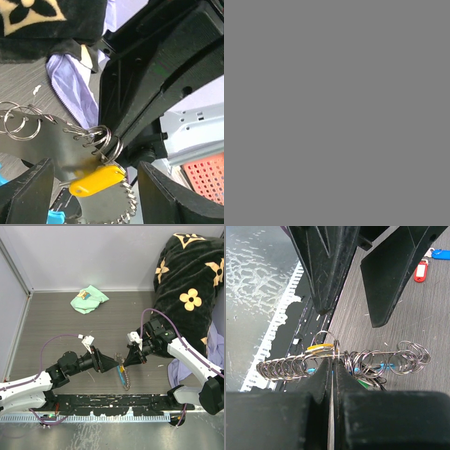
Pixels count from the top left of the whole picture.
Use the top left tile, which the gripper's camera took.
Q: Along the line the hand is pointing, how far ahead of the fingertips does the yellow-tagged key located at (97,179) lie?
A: roughly 0.4 inches
